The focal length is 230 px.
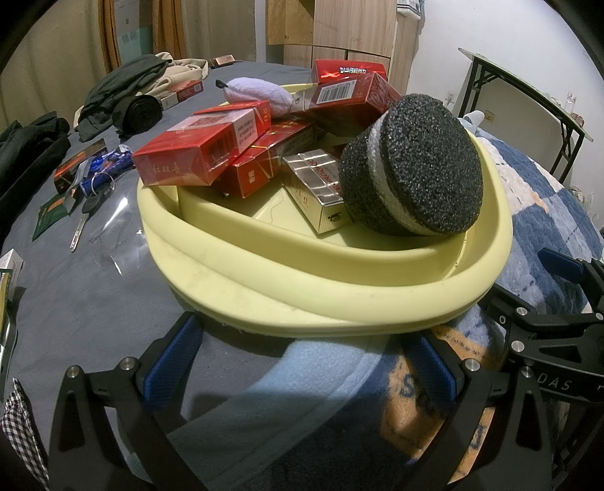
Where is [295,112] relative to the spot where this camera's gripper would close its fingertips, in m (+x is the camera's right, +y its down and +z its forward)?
(-0.002, -0.130, 0.010)

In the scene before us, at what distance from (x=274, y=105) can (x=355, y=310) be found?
0.145m

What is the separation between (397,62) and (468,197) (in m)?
1.779

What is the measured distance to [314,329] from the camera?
0.069 metres

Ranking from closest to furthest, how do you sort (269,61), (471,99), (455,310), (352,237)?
(455,310) → (352,237) → (471,99) → (269,61)

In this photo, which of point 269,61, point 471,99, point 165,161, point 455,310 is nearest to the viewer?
point 455,310

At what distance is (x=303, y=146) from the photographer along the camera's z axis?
15.2 cm

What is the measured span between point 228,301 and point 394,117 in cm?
8.6

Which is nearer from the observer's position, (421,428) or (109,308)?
(421,428)

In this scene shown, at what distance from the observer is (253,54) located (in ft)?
4.780

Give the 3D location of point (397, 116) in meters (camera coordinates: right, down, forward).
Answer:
(0.036, -0.048, 0.068)

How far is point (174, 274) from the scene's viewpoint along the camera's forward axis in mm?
78

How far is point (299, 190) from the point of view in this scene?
13.3 cm

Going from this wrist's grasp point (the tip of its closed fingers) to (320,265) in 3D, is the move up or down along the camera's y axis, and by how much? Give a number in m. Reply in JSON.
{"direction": "up", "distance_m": 0.029}

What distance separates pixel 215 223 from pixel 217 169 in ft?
0.083

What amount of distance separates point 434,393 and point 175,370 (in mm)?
103

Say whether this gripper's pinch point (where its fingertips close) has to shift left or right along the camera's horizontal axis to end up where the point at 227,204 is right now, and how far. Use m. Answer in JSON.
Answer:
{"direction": "left", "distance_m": 0.044}

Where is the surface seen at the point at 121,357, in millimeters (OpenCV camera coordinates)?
(-94, 57, 87)

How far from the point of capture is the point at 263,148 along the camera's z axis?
0.405 feet

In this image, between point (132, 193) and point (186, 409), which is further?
point (132, 193)

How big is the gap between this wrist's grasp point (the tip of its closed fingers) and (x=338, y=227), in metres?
0.053

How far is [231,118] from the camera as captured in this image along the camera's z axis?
0.103m

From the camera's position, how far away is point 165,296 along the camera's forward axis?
0.110 metres

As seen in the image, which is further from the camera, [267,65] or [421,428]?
[267,65]

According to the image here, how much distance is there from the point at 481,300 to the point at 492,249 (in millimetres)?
42

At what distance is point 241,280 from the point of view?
74 millimetres

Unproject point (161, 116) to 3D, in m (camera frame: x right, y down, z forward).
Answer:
(-0.193, -0.189, 0.243)
